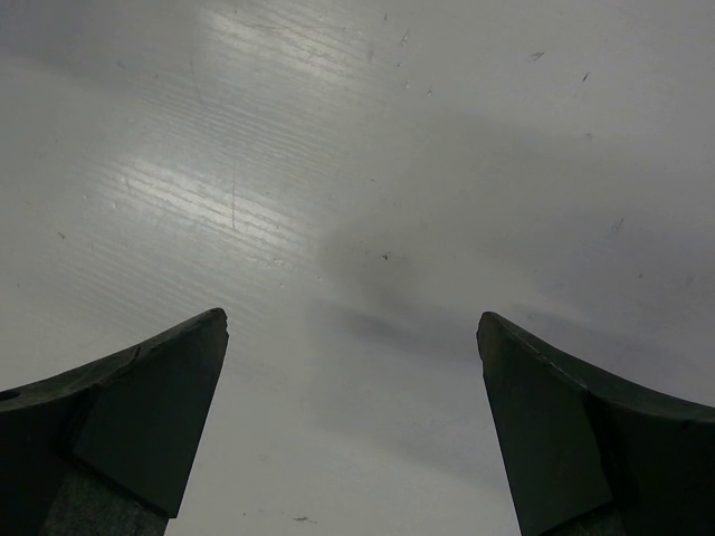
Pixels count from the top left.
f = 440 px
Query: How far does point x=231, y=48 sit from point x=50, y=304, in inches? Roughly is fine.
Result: 6 in
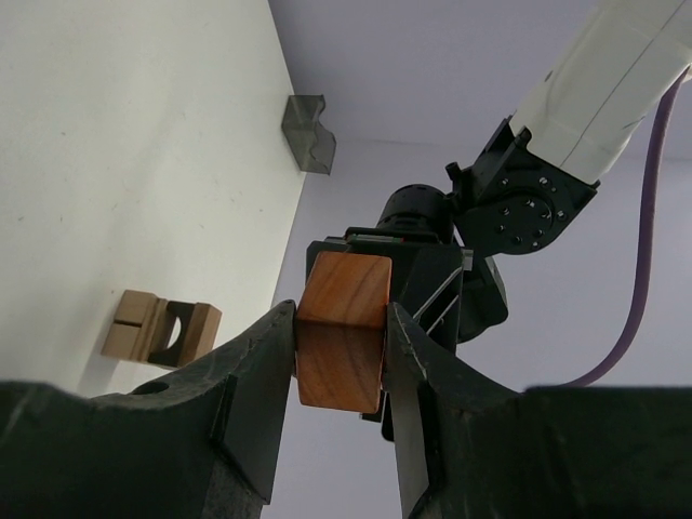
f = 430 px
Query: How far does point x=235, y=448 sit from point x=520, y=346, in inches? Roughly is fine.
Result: 29 in
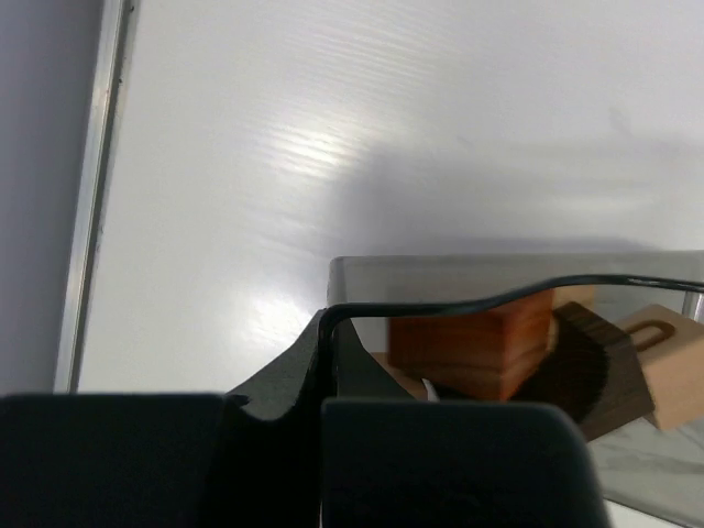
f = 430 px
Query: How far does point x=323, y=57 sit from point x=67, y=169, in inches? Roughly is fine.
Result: 6 in
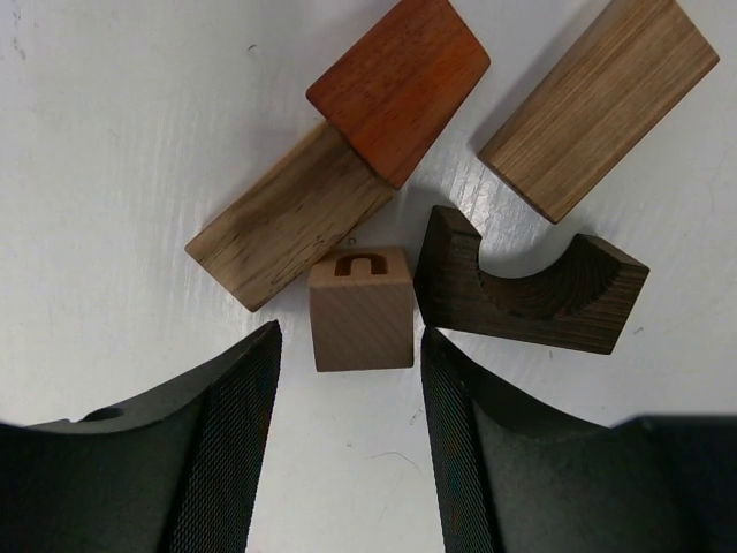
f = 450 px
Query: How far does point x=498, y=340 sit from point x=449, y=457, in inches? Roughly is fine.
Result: 3 in
